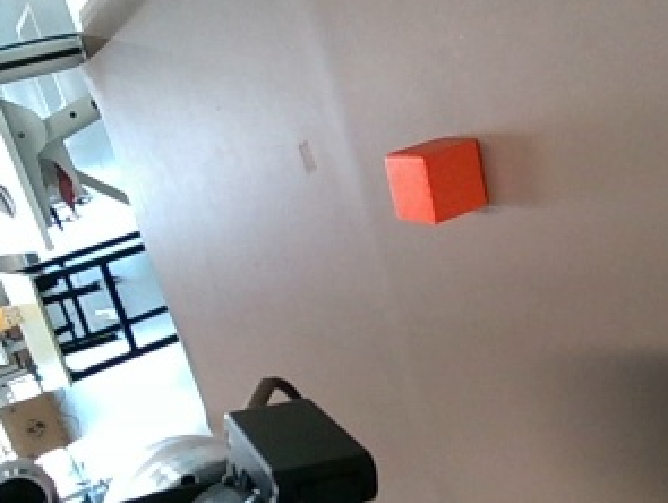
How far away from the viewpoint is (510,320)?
0.66 metres

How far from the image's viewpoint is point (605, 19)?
493mm

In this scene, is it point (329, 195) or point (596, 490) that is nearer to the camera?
point (596, 490)

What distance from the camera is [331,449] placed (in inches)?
8.61

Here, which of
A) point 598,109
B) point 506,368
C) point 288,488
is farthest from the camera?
point 506,368

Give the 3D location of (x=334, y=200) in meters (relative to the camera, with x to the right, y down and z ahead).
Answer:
(0.001, -0.047, 0.856)

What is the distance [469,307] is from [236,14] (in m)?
0.41

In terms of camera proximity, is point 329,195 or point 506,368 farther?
point 329,195

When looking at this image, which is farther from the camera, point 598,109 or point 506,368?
point 506,368

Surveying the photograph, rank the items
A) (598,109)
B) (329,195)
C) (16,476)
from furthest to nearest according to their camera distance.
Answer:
(329,195) > (598,109) > (16,476)

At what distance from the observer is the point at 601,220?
21.32 inches

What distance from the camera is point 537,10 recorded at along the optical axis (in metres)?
0.54

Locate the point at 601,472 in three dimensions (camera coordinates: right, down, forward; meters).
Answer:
(0.195, 0.161, 0.616)

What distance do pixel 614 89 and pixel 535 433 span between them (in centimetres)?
29.2

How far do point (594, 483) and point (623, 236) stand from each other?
0.679 ft

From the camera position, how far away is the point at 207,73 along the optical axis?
3.382 feet

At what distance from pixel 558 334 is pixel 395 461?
0.36 m

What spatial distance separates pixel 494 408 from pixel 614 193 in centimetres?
25.7

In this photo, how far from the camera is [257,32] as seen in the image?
2.908 ft

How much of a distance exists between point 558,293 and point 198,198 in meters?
0.69

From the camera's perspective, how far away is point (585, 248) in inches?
22.13

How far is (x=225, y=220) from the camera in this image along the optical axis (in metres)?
1.14

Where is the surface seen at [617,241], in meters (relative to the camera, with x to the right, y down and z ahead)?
(0.175, -0.006, 0.535)
